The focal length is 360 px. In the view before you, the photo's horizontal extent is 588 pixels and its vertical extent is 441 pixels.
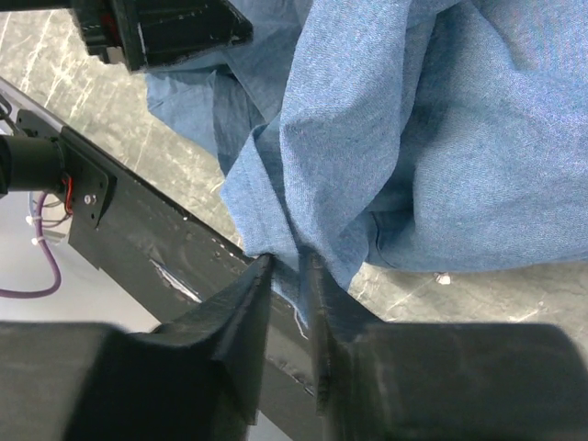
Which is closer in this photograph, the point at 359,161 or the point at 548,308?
the point at 359,161

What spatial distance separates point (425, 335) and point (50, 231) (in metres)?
0.547

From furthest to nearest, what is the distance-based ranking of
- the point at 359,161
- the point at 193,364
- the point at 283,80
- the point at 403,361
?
the point at 283,80, the point at 359,161, the point at 193,364, the point at 403,361

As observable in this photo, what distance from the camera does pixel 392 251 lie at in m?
0.225

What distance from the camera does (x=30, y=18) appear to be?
452 millimetres

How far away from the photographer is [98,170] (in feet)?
1.312

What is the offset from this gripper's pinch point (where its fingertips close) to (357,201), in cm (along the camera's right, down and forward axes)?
(3.0, -2.6, 0.6)

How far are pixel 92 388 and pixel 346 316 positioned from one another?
5.6 centimetres

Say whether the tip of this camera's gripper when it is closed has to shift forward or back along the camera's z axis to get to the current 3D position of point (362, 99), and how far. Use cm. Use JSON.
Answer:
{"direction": "back", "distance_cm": 2.2}

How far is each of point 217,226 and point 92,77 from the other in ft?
0.791

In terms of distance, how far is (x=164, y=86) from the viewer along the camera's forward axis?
34.5cm

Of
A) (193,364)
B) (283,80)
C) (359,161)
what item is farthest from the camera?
(283,80)

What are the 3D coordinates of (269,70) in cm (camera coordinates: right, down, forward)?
(-2.3, -11.1, 26.8)

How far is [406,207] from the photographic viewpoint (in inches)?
8.68

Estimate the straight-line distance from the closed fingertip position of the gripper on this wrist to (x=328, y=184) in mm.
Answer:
37

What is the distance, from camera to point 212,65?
0.297 m

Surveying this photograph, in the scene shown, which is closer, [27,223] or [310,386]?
[310,386]

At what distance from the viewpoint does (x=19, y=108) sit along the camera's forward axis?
1.546 feet

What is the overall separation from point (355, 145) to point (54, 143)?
42.7 centimetres

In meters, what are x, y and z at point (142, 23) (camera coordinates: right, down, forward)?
(-0.085, -0.104, 0.191)

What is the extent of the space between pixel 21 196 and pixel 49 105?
14.2cm

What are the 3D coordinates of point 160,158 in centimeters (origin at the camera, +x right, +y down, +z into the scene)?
(-14.4, -6.2, 36.8)

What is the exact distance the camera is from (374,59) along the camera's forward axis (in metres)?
0.124

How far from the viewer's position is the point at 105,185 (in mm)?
397

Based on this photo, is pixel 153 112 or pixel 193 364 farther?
pixel 153 112

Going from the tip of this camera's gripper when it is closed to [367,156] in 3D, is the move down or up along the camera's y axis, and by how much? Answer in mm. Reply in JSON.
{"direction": "up", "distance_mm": 43}
